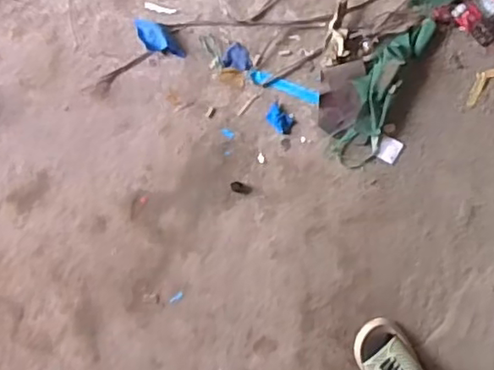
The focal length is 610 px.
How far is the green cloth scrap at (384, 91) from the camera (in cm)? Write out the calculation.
Opposite edges: (429, 17), (352, 167)
Physical size ≈ 31.1 cm
Size in pixels = √((429 − 352)² + (167 − 17)²) = 169 px
Distance from the camera = focal length × physical size / size in pixels = 610 × 31.1 / 169 = 112.3 cm
